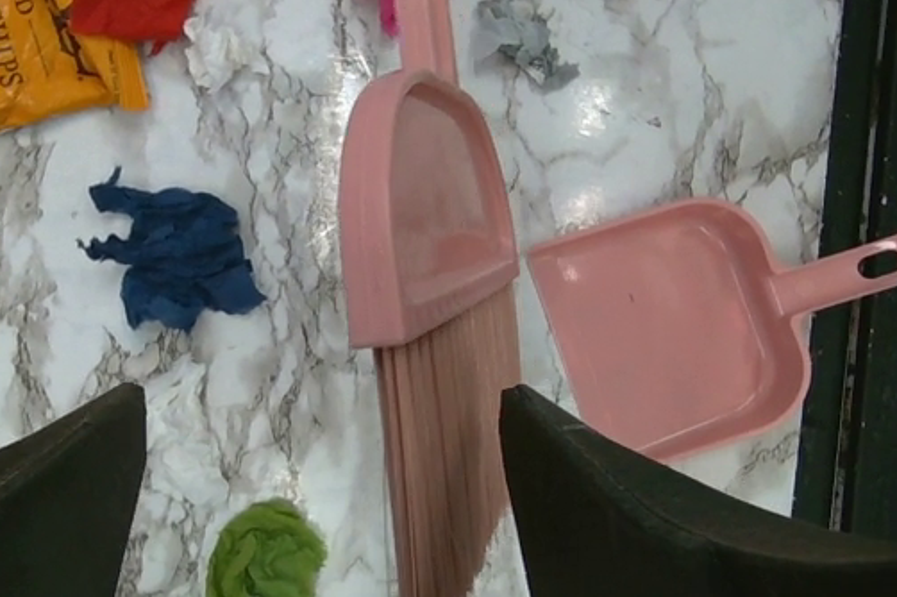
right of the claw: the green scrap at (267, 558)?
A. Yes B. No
B.
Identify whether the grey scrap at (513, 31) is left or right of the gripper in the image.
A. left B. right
B.
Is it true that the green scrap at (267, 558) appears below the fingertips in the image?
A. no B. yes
B.
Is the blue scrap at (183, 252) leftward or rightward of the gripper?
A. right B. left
B.
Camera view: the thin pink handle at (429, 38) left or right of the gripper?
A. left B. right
B.
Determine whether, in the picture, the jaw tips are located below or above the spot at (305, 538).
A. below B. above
B.
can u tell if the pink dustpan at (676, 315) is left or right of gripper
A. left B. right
B.
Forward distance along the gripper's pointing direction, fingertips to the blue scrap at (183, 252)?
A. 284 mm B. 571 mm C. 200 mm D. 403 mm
C.
